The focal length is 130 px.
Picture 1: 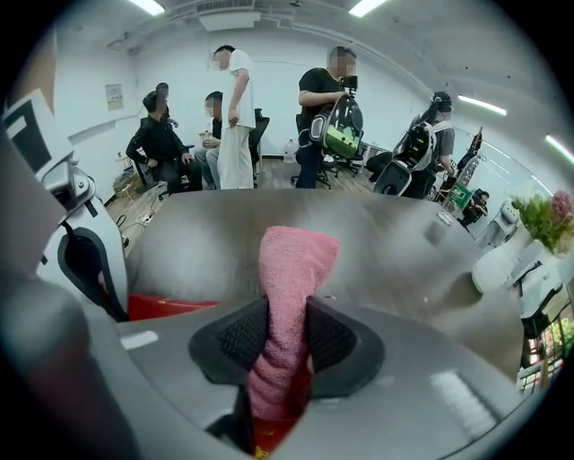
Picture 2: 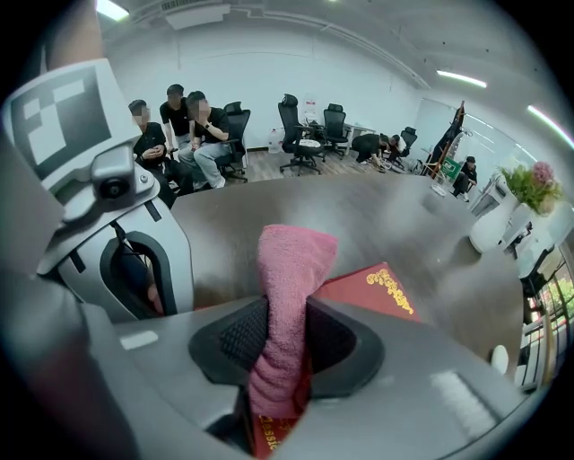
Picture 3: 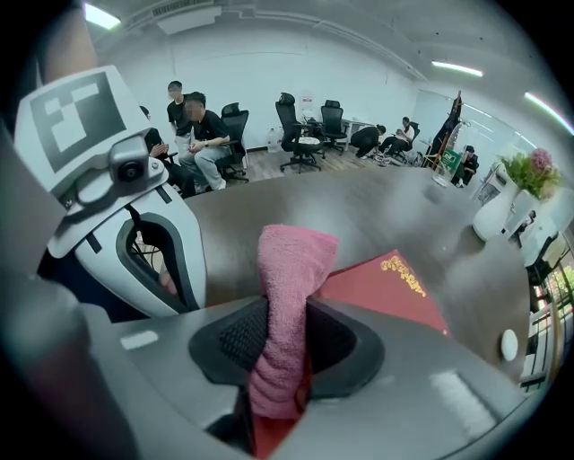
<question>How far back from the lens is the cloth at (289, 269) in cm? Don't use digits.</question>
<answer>ten centimetres</answer>
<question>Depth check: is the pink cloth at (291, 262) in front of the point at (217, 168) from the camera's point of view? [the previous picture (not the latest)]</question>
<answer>yep</answer>
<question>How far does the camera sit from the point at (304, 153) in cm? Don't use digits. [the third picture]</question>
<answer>one hundred seventy-eight centimetres</answer>
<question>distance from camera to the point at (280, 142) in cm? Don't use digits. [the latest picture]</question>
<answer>two hundred sixty-four centimetres</answer>
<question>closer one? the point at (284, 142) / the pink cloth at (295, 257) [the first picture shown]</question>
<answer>the pink cloth at (295, 257)</answer>
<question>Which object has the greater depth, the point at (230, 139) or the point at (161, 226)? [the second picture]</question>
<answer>the point at (230, 139)</answer>
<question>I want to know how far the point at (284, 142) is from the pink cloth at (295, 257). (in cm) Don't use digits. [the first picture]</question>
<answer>three hundred nineteen centimetres</answer>
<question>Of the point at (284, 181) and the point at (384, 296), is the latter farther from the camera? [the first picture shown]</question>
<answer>nope</answer>
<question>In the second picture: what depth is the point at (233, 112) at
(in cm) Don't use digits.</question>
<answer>one hundred thirty-nine centimetres</answer>
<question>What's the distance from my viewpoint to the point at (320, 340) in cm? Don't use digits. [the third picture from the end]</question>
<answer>seven centimetres</answer>
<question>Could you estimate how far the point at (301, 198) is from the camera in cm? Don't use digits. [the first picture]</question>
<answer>thirty-three centimetres</answer>
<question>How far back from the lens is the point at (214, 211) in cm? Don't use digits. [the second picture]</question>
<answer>twenty-six centimetres</answer>
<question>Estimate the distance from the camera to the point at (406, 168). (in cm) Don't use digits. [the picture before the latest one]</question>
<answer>two hundred sixty-four centimetres</answer>
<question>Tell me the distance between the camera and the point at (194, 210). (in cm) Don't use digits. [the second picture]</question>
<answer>twenty-six centimetres</answer>
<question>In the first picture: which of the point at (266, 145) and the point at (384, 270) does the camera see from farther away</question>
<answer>the point at (266, 145)</answer>
